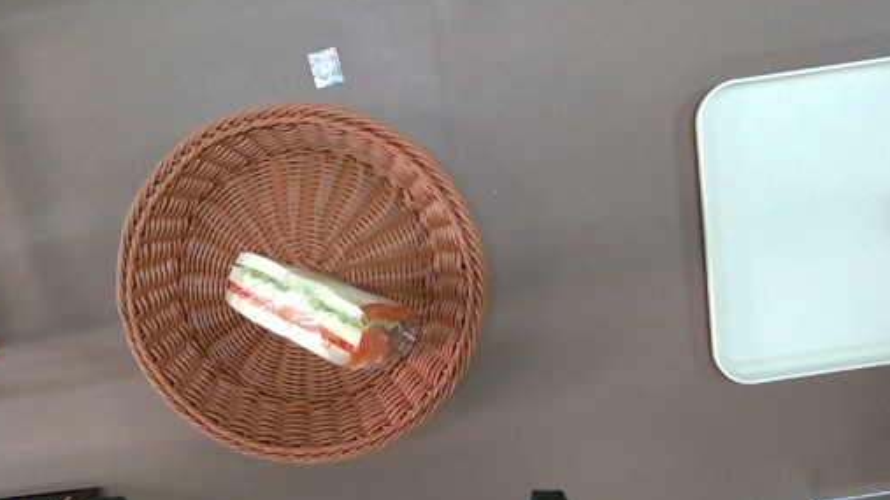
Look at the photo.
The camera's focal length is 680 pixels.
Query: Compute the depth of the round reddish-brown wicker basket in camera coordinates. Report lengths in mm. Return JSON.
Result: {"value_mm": 569}
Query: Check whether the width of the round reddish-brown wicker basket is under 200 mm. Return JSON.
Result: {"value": false}
